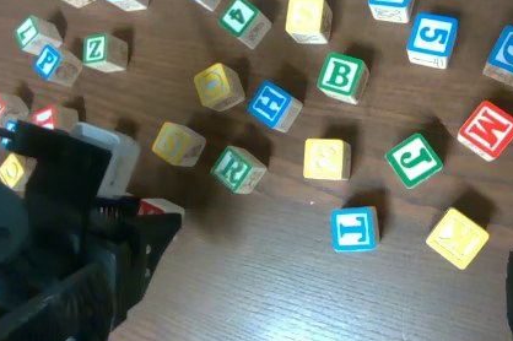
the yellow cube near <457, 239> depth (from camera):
27cm
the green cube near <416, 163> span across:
3cm
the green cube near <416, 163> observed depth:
28cm
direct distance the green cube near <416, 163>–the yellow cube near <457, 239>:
6cm
